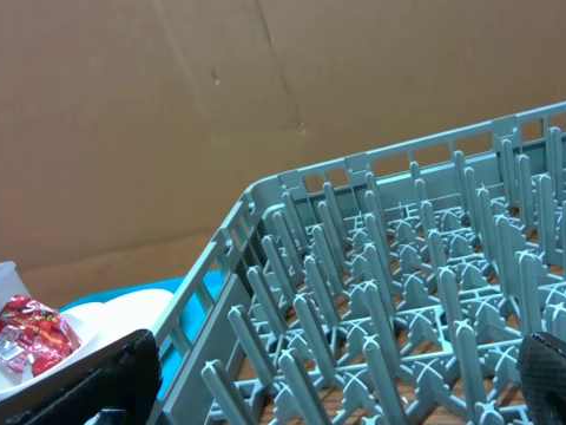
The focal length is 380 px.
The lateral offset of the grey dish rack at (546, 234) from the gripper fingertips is eight inches right.
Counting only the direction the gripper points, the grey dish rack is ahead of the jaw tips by ten inches.
